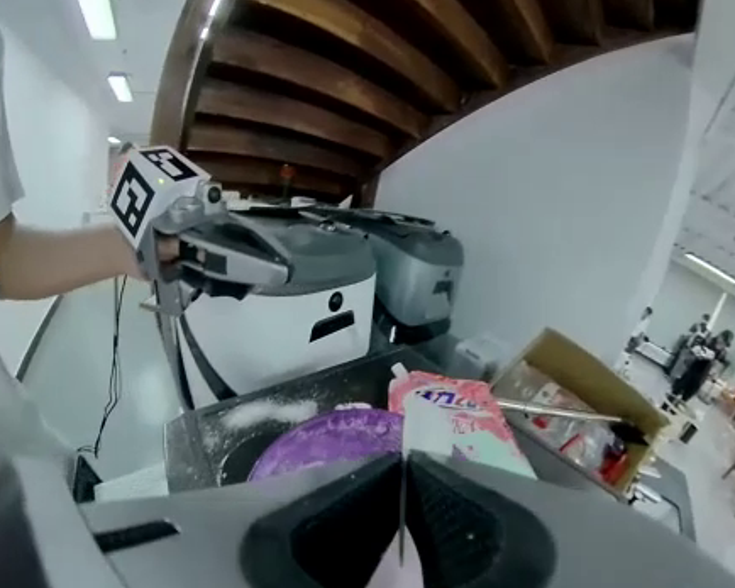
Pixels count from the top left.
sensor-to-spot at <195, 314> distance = 553mm.
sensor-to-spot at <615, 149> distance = 776mm.
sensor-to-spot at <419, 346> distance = 1220mm.
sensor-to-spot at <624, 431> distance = 515mm.
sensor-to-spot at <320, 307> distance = 608mm.
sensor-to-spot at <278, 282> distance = 245mm.
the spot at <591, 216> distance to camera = 917mm.
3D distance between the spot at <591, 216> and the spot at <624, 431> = 946mm.
